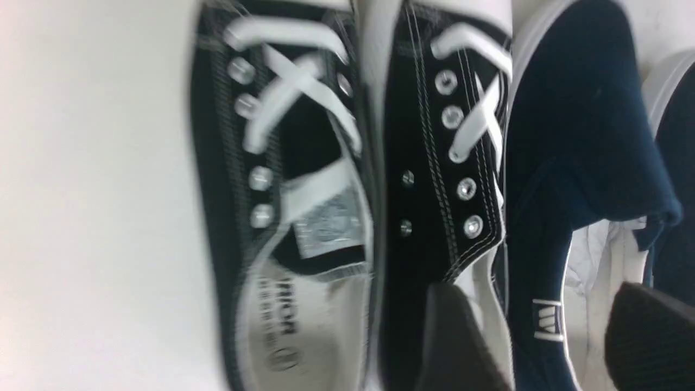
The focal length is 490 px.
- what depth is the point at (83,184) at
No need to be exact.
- By my estimate, the point at (83,184) is 27 cm from the camera.
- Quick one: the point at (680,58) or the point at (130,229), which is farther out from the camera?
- From the camera's viewpoint, the farther of the point at (130,229) and the point at (680,58) is the point at (680,58).
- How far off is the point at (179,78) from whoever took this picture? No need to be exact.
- The distance from the camera to the point at (179,78) is 29 cm.
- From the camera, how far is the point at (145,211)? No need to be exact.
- Relative to the camera, the point at (145,211) sits at a depth of 28 cm.
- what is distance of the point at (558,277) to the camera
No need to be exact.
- The z-distance from the camera to the point at (558,277) is 27 cm.
